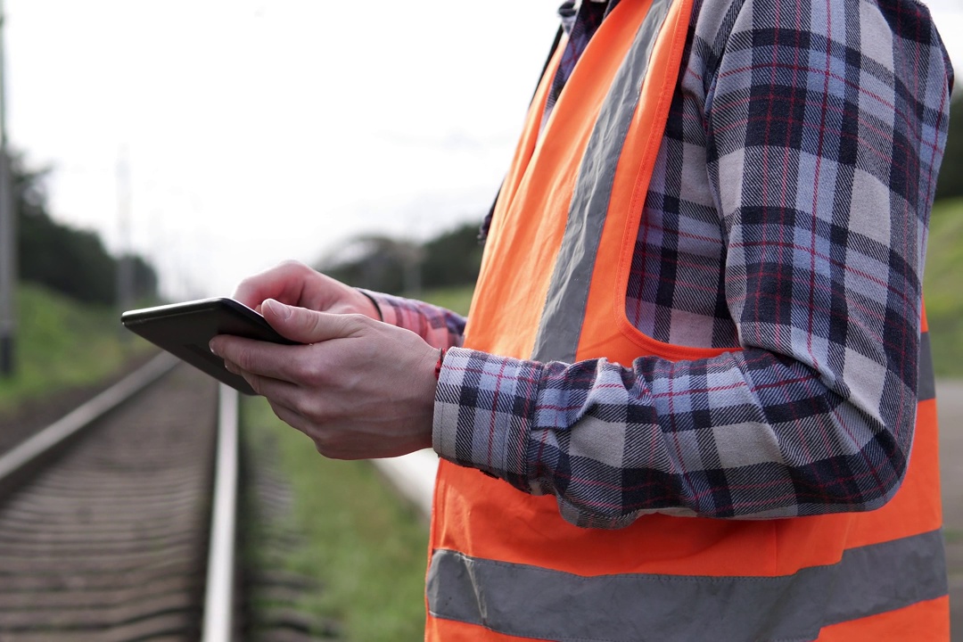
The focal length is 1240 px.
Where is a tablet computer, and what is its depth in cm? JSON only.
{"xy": [199, 332], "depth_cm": 82.1}
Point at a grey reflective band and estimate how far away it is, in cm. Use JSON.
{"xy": [684, 594], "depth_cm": 73.6}
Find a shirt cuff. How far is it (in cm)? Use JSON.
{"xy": [486, 413], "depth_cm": 71.6}
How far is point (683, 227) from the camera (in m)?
0.750
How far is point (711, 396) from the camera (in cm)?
68.5
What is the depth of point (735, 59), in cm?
71.5
